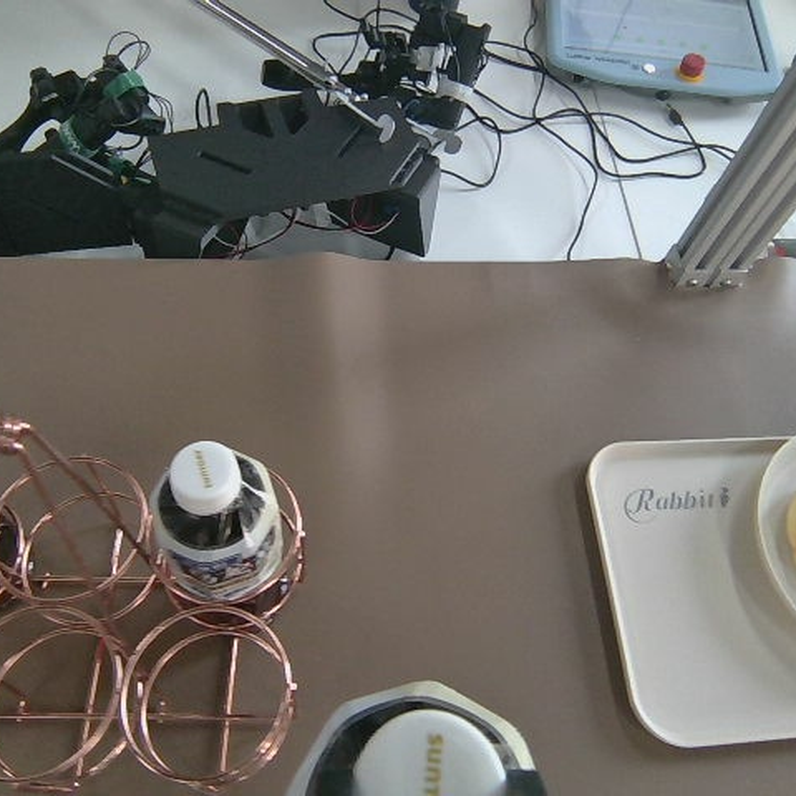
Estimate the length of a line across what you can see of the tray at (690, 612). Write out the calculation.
Physical size ≈ 21.9 cm
Opposite edges: (717, 440), (775, 738)
Size in the image = √((775 - 717)² + (738 - 440)²) = 304 px
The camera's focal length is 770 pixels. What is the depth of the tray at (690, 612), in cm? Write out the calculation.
Distance = focal length · physical size / size in the image = 770 · 21.9 / 304 = 55.5 cm
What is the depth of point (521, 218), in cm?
86.4
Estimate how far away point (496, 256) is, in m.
0.833
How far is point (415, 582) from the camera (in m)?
0.547
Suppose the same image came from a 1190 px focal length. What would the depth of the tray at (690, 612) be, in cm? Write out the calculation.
Distance = focal length · physical size / size in the image = 1190 · 21.9 / 304 = 85.7 cm
